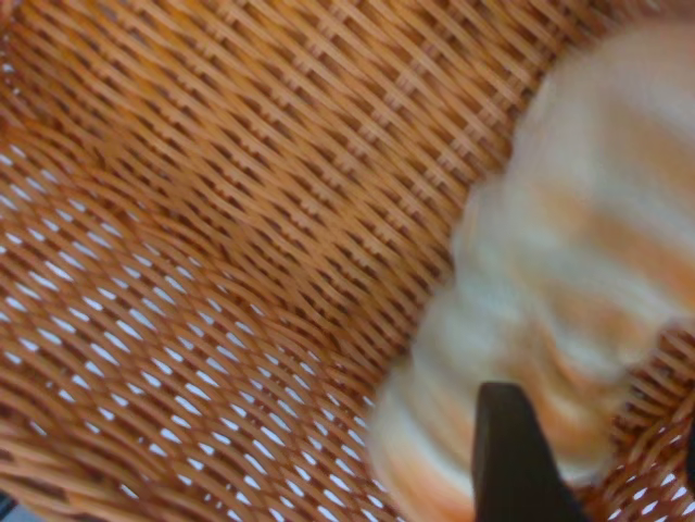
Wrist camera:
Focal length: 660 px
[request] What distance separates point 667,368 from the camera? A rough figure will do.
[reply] Around 20 cm.
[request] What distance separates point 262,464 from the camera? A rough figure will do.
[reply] Around 18 cm.
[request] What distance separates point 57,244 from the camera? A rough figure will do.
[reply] Around 18 cm.
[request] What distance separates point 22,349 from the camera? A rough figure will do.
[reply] Around 16 cm.
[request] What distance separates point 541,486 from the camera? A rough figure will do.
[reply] Around 9 cm.
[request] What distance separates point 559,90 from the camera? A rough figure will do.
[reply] Around 15 cm.
